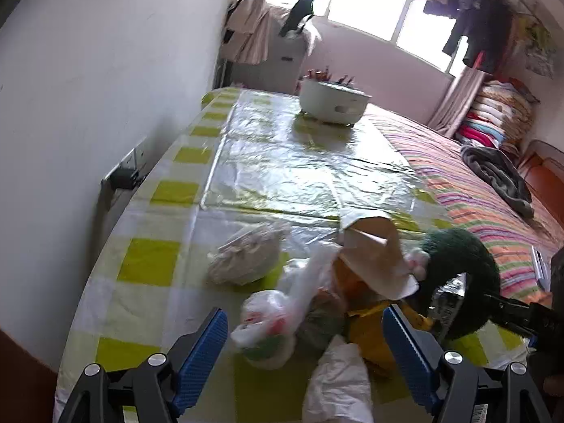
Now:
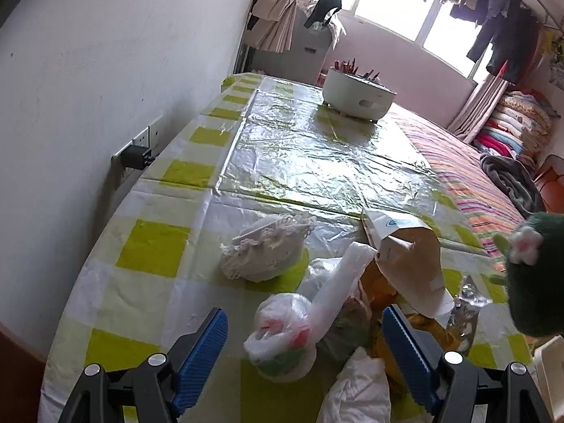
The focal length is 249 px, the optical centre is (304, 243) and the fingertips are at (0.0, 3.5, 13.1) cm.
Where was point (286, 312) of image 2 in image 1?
[264, 305]
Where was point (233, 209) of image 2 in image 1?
[218, 221]
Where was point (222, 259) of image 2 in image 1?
[210, 267]
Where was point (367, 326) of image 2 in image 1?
[342, 315]
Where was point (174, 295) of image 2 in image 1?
[171, 302]
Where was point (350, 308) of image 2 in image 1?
[323, 300]
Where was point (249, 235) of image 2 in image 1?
[231, 243]
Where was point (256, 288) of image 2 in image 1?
[243, 290]
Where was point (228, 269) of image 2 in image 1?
[215, 275]
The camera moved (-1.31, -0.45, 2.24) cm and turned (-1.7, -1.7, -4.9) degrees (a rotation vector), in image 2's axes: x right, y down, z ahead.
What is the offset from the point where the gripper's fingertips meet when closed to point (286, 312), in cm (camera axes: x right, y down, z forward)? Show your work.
Same point in image 1: (264, 305)
Lens distortion: small
Without the rotation = (264, 305) rotated by (1.7, 1.7, 4.9) degrees = (267, 294)
Shift in x = 267 - 286 = -19 px
Pixels from centre = 267 - 304 = -37 px
Depth = (focal length * move right - pixels from centre * move ahead) / shift = (249 * (-1.31) - (-37) * 2.24) / (-19) = (-326.19 - (-82.88)) / (-19) = -243.31 / (-19) = 12.8 cm
Right of the camera = (x - centre x) * depth / focal length = (286 - 304) * 12.8 / 249 = -0.9 cm
Down from the camera = (y - centre y) * depth / focal length = (312 - 243) * 12.8 / 249 = 3.5 cm
From the fingertips = (right, down, depth) - fingertips = (-0.9, 3.5, 12.8) - (0.0, 3.5, 13.1) = (-0.9, 0.0, -0.3) cm
If I closed now, would that point be between the fingertips? yes
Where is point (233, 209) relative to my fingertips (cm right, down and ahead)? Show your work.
Same point in image 1: (218, 221)
Lens distortion: small
Without the rotation = (218, 221) rotated by (1.7, 1.7, 4.9) degrees = (228, 207)
Shift in x = 228 - 233 = -5 px, too small to triangulate
Estimated depth ≈ 24.5 cm
Right of the camera ≈ -7.3 cm
Down from the camera ≈ -3.5 cm
From the fingertips = (right, down, depth) - fingertips = (-7.3, -3.5, 24.5) - (0.0, 3.5, 13.1) = (-7.3, -7.0, 11.4) cm
If I closed now, would that point be between the fingertips? no
